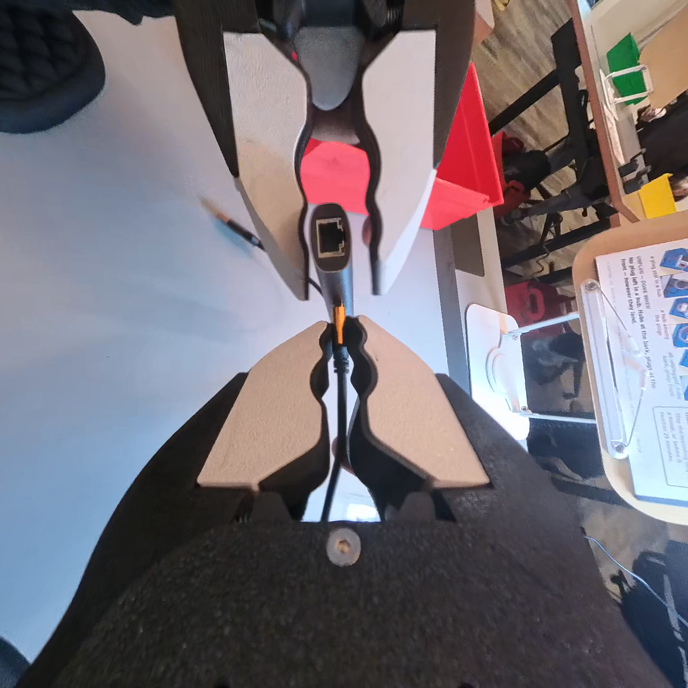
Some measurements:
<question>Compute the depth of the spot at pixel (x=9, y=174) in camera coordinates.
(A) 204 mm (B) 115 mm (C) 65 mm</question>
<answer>A</answer>
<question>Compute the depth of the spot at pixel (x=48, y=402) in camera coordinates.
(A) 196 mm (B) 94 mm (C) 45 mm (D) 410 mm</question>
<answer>A</answer>
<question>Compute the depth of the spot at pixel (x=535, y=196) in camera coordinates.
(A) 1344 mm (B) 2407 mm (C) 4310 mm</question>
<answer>B</answer>
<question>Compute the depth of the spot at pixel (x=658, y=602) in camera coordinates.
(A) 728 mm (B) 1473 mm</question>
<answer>B</answer>
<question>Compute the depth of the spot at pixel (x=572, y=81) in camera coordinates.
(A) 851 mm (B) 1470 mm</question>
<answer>B</answer>
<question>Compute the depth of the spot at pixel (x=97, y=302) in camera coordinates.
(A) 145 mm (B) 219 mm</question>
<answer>B</answer>
